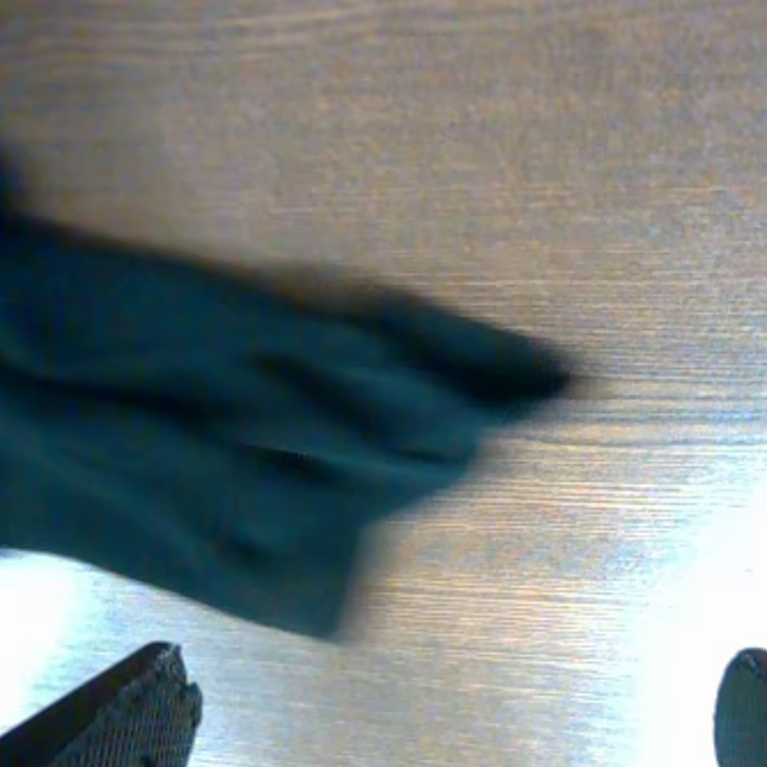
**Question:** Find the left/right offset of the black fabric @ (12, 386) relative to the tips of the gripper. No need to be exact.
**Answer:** 21 centimeters to the left to line up with the black fabric @ (12, 386).

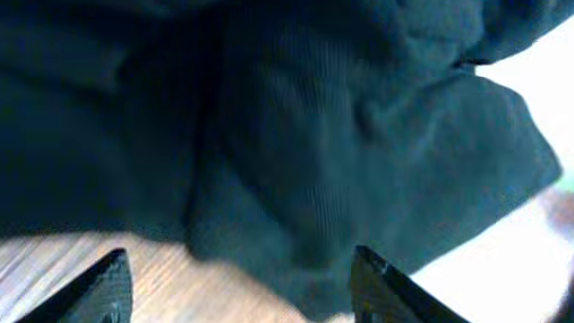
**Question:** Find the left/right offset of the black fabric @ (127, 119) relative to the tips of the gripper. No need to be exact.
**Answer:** 4 centimeters to the left to line up with the black fabric @ (127, 119).

